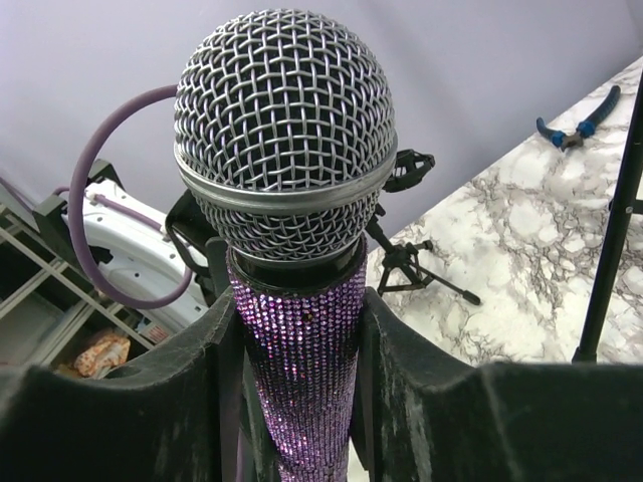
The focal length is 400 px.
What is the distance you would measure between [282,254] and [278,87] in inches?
1.43

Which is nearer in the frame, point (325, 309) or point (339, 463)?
point (325, 309)

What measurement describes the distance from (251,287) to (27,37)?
2.377 feet

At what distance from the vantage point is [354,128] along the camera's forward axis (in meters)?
0.079

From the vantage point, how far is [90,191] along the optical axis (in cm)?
40.5

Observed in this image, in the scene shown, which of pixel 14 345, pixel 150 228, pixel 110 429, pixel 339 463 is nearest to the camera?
pixel 110 429

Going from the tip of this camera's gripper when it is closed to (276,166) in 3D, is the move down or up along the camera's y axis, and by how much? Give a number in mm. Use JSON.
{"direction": "up", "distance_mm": 34}

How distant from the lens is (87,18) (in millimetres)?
585

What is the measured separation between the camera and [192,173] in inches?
3.20

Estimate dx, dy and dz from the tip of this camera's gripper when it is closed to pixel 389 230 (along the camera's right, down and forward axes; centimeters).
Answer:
(13.8, -4.7, 65.6)

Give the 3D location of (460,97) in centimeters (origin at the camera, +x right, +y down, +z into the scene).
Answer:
(24.5, -26.3, 70.4)

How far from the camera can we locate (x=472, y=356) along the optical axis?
0.446 meters

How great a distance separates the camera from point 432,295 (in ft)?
1.862

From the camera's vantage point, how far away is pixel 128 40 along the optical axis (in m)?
0.603

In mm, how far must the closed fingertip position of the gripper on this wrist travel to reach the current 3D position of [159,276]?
366

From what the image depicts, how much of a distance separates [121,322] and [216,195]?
2.756 meters

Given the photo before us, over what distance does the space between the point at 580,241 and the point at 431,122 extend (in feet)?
1.170

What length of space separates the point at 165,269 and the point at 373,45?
1.677 ft

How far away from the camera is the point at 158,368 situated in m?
0.075

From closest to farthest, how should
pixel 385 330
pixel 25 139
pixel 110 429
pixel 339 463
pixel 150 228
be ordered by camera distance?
pixel 110 429 → pixel 385 330 → pixel 339 463 → pixel 150 228 → pixel 25 139

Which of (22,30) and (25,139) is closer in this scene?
(22,30)

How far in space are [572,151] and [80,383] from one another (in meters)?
0.697

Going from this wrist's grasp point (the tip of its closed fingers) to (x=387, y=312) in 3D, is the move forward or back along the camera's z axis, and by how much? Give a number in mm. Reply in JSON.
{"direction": "back", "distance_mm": 37}

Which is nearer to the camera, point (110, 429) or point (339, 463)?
point (110, 429)

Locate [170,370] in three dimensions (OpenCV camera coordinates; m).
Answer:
(-0.029, 0.024, 0.073)

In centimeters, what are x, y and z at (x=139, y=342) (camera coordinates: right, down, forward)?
(-119.9, 64.0, 252.8)

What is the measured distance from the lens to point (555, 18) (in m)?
0.658
